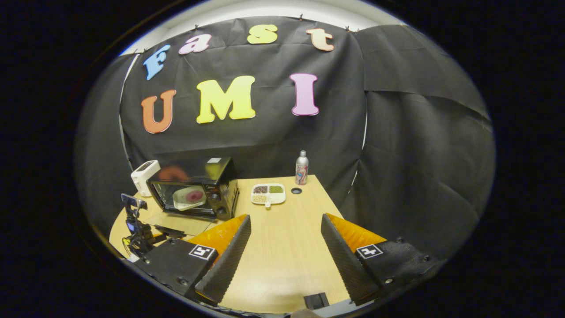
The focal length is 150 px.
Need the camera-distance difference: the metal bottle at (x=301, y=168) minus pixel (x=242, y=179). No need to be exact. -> about -4 in
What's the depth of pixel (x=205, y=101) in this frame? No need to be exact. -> about 26 in
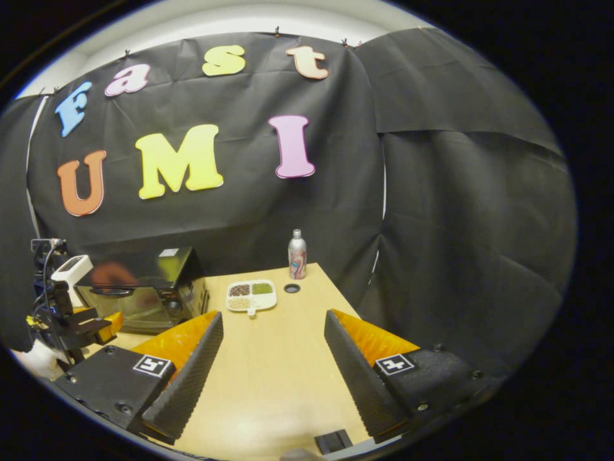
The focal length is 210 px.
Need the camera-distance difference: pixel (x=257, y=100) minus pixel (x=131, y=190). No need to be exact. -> about 4 in
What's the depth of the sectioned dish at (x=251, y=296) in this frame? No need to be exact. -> about 23 in
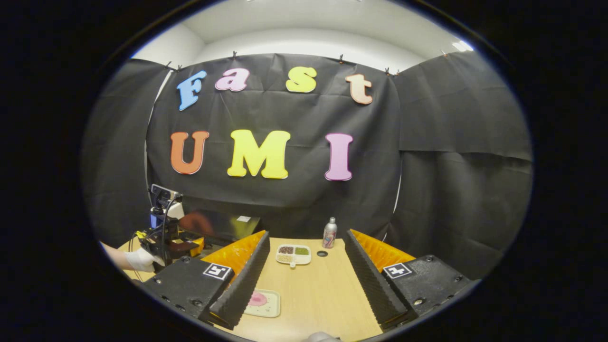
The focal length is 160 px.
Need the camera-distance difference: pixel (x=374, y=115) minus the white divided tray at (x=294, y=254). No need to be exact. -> about 10 in
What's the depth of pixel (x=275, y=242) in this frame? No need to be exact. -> about 28 in
